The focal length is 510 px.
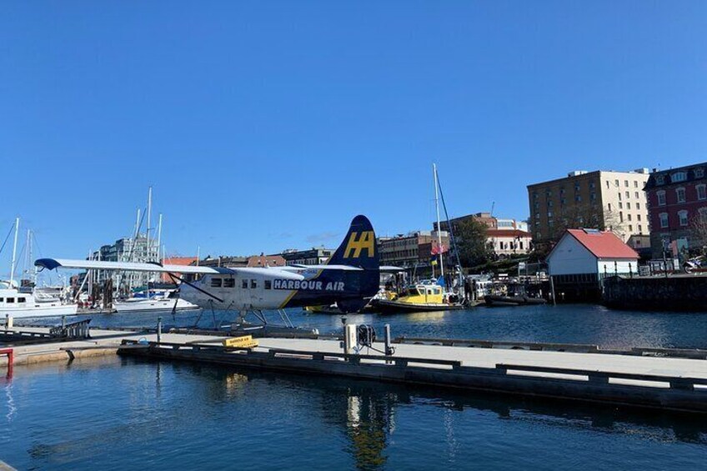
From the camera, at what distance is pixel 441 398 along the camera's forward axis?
1586 cm

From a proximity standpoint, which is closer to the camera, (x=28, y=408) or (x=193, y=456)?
(x=193, y=456)

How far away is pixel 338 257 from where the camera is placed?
102 ft

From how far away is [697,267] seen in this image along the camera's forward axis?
227 ft

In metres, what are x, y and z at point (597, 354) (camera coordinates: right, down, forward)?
(8.95, 4.37, 18.69)

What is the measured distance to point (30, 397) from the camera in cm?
1788

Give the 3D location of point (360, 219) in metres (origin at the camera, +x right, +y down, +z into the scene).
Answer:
(0.43, -0.96, 30.83)

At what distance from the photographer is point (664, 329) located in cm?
3944

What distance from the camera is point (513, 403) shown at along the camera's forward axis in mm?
14711

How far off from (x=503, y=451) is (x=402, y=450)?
7.29 feet

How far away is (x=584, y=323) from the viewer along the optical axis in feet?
151

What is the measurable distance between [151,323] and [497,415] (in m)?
63.2

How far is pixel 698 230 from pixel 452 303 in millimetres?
39021

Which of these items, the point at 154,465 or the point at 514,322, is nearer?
the point at 154,465

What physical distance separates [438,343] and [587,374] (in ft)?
33.1

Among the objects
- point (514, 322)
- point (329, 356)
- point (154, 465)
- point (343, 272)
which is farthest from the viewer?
point (514, 322)

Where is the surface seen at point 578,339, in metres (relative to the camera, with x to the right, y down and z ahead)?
(15.30, 7.10, 34.69)

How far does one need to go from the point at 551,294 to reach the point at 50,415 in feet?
247

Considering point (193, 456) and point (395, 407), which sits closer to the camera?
point (193, 456)

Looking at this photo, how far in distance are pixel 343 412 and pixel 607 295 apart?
60654 millimetres

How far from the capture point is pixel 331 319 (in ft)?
210

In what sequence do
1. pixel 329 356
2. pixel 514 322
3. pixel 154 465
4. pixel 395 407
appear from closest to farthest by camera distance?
pixel 154 465 → pixel 395 407 → pixel 329 356 → pixel 514 322

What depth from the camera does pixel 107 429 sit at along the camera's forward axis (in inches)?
543
